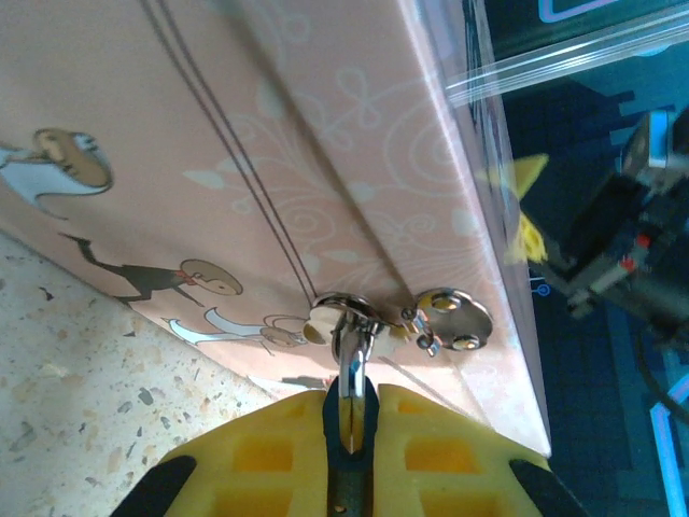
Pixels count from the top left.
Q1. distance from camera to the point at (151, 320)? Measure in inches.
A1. 4.2 in

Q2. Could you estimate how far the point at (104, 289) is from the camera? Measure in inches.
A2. 3.7 in

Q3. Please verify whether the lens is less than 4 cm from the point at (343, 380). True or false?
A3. false

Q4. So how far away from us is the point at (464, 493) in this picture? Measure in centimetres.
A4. 5.7 cm

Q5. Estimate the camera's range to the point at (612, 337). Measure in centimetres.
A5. 59.8 cm

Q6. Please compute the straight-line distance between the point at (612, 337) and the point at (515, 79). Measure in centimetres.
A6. 43.5 cm

